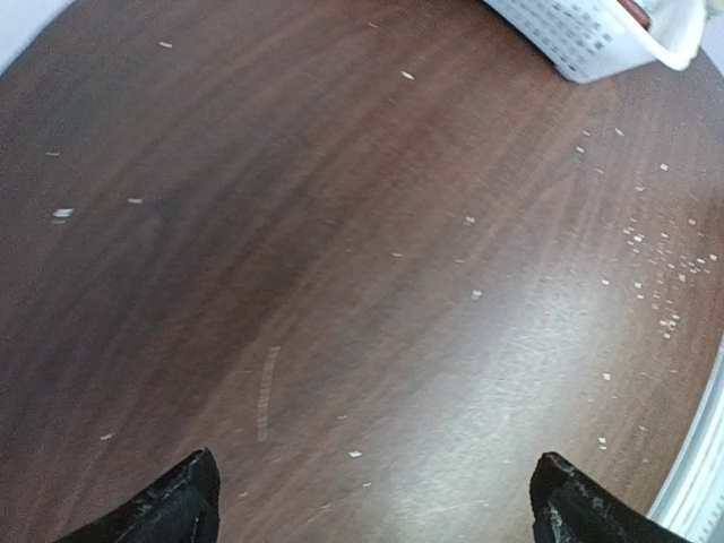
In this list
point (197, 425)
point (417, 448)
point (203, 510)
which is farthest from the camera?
point (417, 448)

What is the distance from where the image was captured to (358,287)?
0.717 ft

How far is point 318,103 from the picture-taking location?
0.748ft

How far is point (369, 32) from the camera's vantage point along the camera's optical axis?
24.3 centimetres

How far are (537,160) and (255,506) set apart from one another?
11.88 inches

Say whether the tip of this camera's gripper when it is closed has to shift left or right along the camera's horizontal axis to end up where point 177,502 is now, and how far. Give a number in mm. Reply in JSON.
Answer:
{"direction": "left", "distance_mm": 46}

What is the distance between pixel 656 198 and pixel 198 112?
1.266ft

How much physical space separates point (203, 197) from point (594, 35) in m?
0.294

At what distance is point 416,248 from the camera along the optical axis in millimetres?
228

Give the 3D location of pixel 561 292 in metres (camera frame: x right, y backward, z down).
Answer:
(0.134, -0.246, 0.007)

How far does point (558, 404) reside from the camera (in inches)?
9.29

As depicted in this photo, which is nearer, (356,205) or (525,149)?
(356,205)

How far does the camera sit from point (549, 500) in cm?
8.1

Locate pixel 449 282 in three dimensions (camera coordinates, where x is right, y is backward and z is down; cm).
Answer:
(4.8, -23.0, 0.0)

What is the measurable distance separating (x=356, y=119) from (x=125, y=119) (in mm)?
158

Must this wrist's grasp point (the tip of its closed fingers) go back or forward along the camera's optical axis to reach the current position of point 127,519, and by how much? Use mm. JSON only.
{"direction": "back", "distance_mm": 38}

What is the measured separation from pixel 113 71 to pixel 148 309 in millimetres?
178

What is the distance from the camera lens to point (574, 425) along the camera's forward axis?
23.7 centimetres

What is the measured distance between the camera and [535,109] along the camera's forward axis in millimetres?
262

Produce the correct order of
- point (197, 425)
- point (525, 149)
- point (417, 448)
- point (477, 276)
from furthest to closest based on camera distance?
point (525, 149)
point (477, 276)
point (417, 448)
point (197, 425)

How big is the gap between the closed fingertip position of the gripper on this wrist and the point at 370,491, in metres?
0.134

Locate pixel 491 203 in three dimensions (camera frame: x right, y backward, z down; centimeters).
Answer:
(8.0, -24.2, -5.3)

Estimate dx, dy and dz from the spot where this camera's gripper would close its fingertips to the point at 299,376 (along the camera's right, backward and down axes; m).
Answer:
(-0.042, -0.113, -0.001)

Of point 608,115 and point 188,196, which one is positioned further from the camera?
point 608,115

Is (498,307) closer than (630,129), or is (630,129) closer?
(498,307)

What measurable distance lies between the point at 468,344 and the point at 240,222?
0.510ft

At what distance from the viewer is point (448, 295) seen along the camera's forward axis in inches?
9.01
